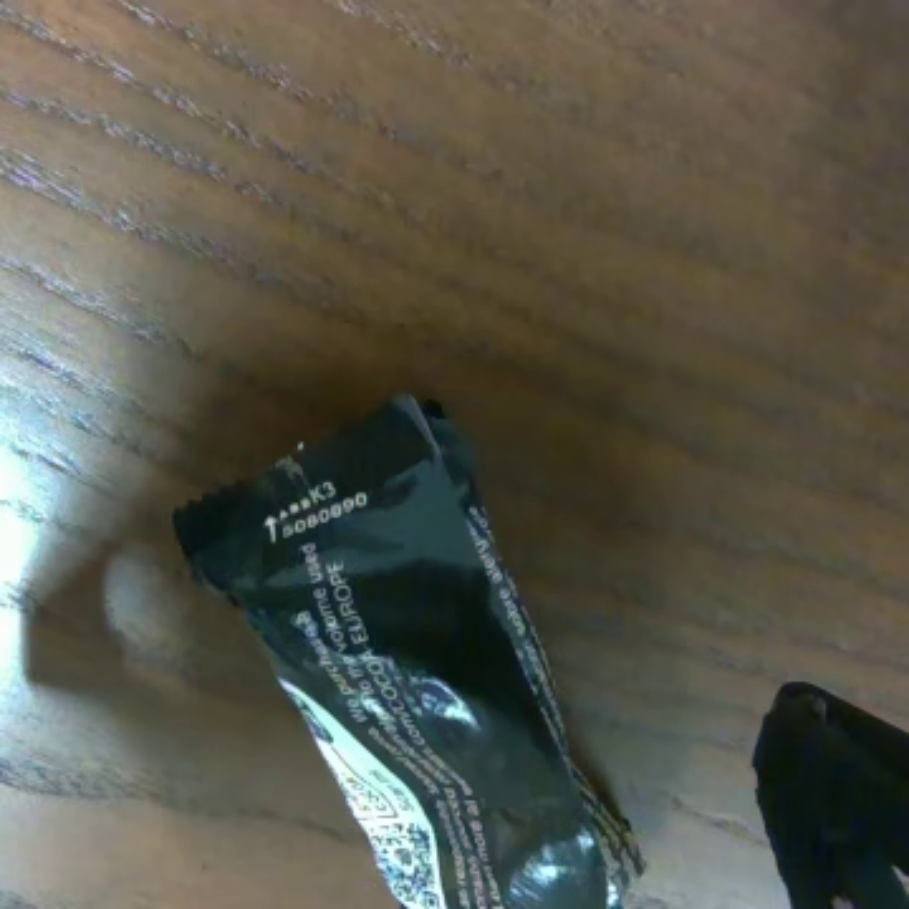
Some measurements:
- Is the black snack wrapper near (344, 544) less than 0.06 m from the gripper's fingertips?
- yes
